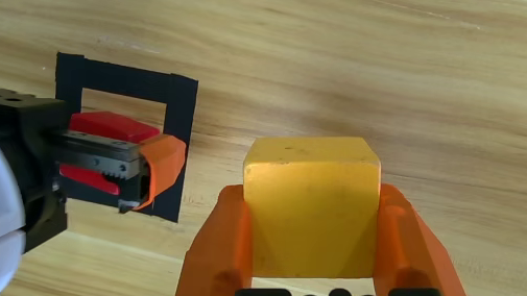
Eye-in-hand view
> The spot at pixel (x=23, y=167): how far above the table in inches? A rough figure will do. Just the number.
5
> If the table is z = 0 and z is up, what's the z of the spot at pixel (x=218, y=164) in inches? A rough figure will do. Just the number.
0
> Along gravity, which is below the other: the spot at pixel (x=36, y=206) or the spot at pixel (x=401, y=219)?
spot at pixel (x=36, y=206)
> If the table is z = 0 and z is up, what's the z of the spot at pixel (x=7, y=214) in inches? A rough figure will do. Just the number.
6
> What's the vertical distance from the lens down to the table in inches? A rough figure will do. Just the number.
11
